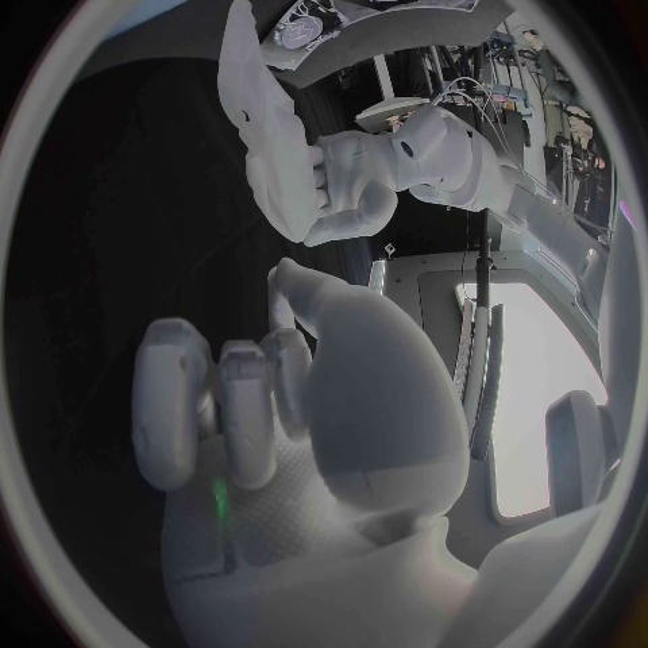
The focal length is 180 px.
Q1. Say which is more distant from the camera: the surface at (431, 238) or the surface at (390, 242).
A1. the surface at (390, 242)

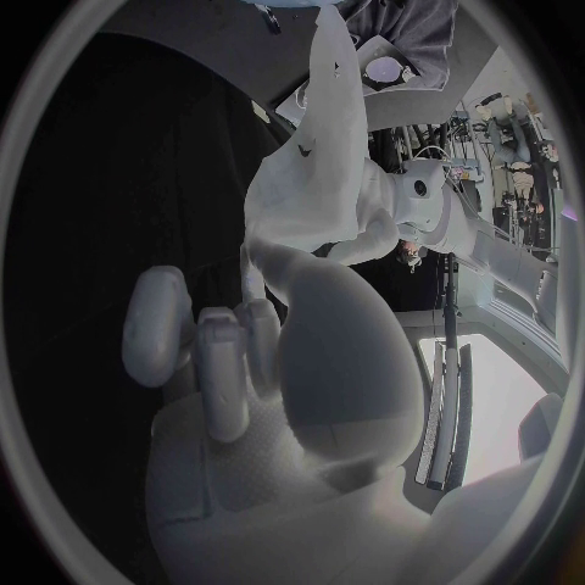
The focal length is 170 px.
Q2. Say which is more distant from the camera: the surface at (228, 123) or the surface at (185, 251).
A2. the surface at (228, 123)

